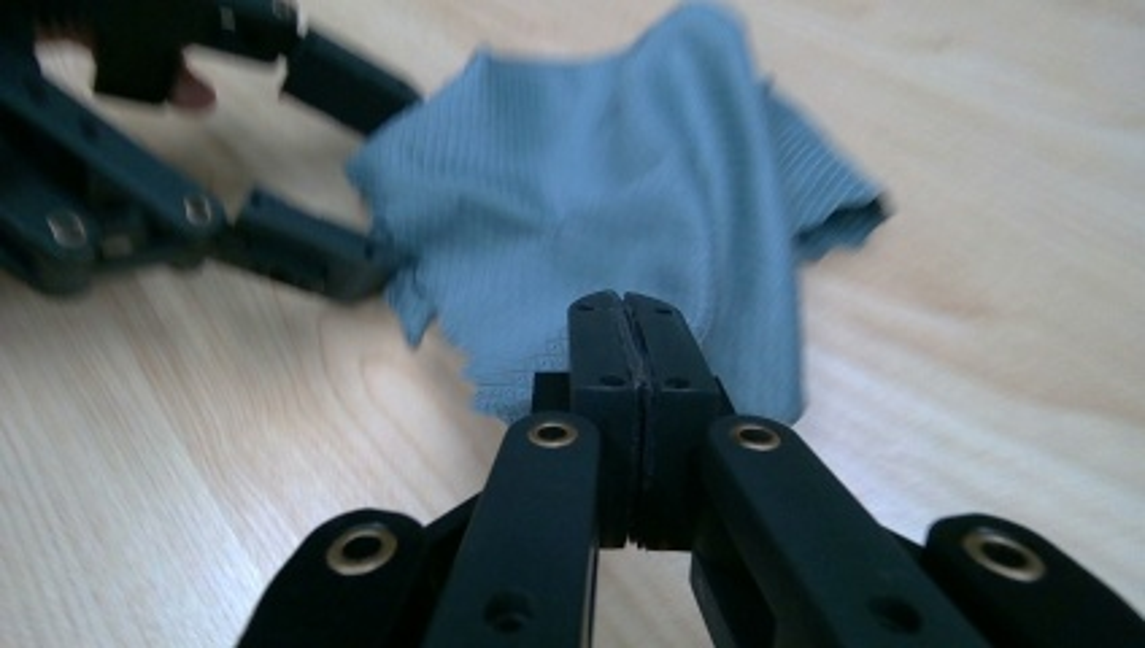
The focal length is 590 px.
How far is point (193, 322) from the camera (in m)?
0.16
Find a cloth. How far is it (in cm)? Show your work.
Location: (622, 171)
Endpoints: (387, 292), (867, 184)
Span in the image = √((867 − 387)² + (292 − 184)²) = 492 px
True span ≈ 13.7 cm
Distance from the camera = focal length × true span ÷ span in the image = 590 × 13.7 ÷ 492 = 16.4 cm
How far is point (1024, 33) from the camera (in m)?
0.22
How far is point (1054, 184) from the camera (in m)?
0.18
